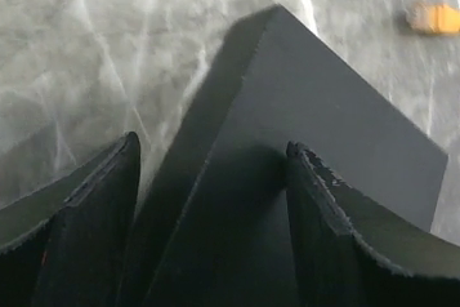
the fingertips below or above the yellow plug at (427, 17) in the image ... below
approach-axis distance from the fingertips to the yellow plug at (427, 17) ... 10.2 cm
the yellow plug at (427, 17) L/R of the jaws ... right
